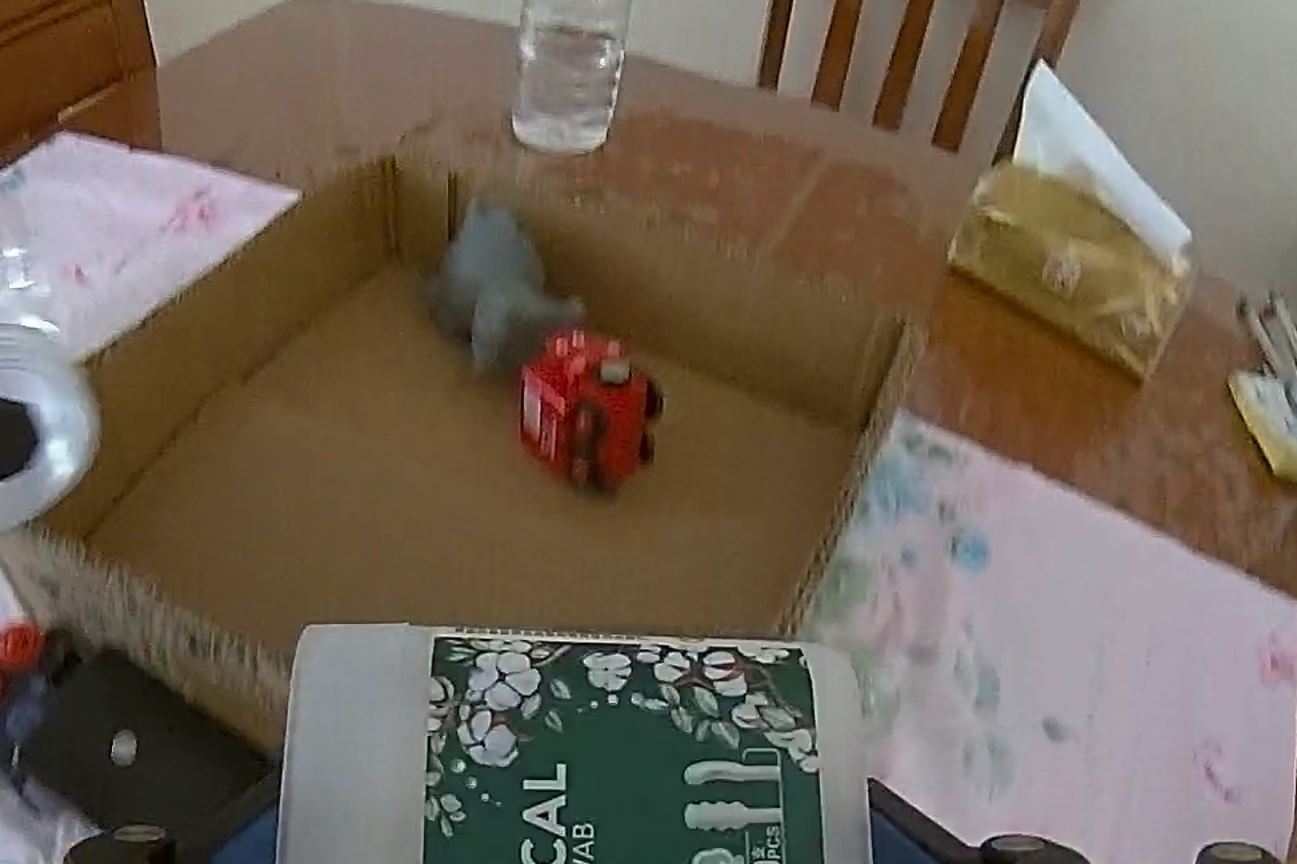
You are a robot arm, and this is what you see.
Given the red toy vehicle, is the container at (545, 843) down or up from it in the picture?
down
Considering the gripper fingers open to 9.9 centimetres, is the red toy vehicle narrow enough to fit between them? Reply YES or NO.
YES
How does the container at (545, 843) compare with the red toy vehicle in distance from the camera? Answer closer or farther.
closer
